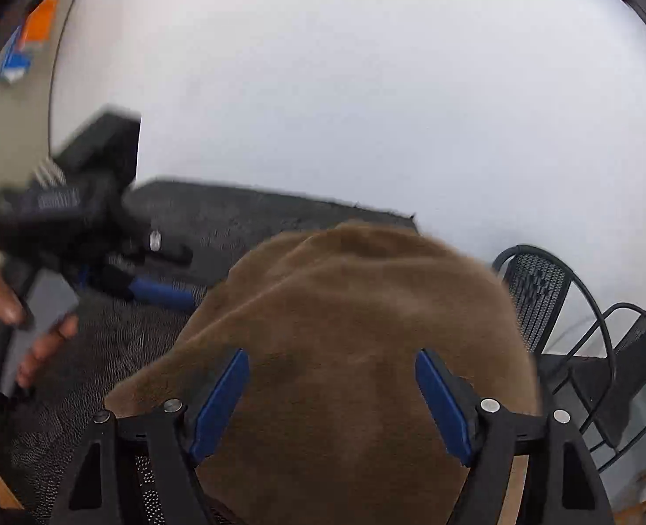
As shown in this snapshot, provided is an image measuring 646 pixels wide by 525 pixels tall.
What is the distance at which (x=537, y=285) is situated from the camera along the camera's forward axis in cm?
61.6

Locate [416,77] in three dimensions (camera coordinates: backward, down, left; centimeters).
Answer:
(-49.7, -43.6, -21.4)

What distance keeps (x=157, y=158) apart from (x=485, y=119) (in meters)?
0.905

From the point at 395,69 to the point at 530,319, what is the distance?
807 millimetres

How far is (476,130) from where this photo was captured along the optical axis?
54.2 centimetres

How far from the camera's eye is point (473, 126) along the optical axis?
53.9 centimetres

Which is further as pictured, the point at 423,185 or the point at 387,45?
the point at 423,185

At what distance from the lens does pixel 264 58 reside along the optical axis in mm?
507

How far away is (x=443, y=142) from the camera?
1.881ft

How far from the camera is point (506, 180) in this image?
0.592 meters

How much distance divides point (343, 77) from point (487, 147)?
0.398 meters

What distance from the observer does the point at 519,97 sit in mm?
468

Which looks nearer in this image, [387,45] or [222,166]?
[387,45]

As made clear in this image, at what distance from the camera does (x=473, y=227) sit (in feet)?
2.213

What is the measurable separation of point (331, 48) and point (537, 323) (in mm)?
971

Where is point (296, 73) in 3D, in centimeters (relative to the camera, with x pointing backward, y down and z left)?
(-52.3, -44.9, 6.6)

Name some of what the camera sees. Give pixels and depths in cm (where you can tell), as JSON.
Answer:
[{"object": "garment", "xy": [353, 347]}, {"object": "white wall", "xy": [371, 101], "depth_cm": 54.5}]

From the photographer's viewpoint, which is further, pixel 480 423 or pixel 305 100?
pixel 305 100
